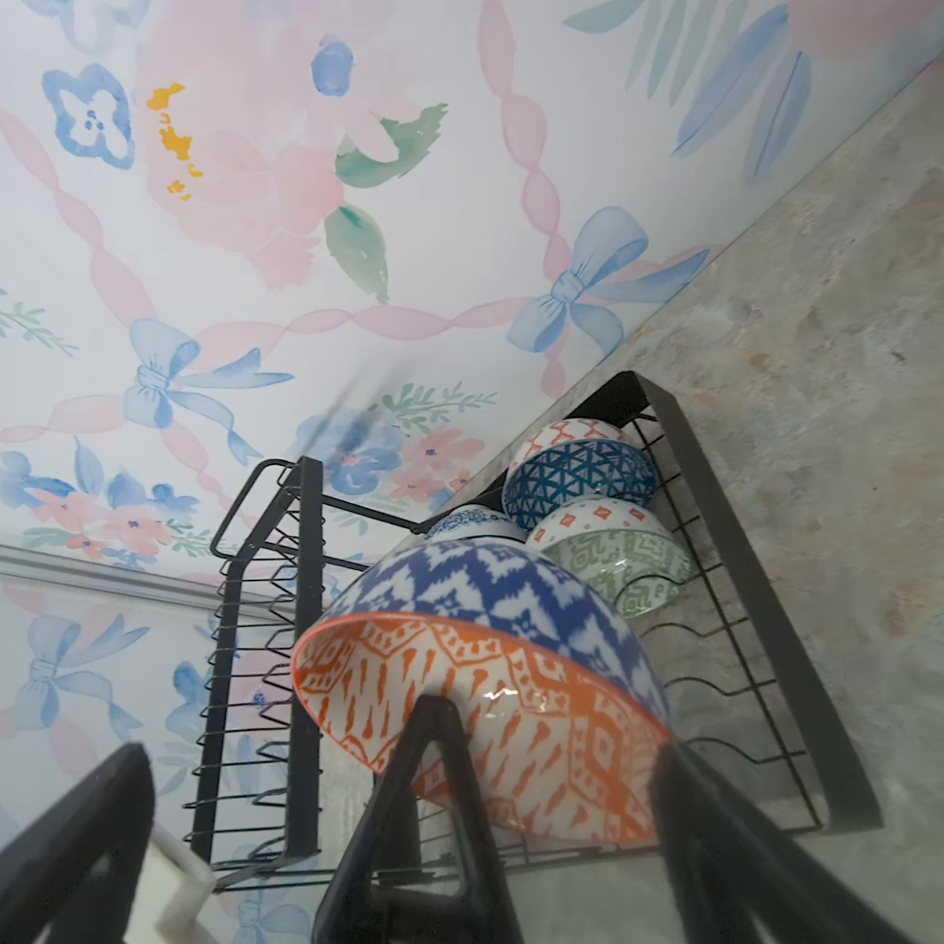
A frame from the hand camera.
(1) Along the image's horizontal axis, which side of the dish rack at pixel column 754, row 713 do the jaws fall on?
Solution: Left
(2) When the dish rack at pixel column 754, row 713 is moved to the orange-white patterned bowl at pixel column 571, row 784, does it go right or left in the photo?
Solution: Left
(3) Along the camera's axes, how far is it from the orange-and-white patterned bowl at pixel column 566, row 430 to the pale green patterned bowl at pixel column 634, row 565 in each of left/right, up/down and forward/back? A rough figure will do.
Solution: 6 cm to the right, 10 cm down, 2 cm forward
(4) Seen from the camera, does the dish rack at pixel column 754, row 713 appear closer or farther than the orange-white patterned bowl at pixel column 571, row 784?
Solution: Farther
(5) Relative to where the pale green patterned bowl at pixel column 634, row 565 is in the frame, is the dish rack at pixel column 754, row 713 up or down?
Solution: Down
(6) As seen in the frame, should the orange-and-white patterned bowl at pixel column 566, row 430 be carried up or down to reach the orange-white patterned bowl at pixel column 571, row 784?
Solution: Down
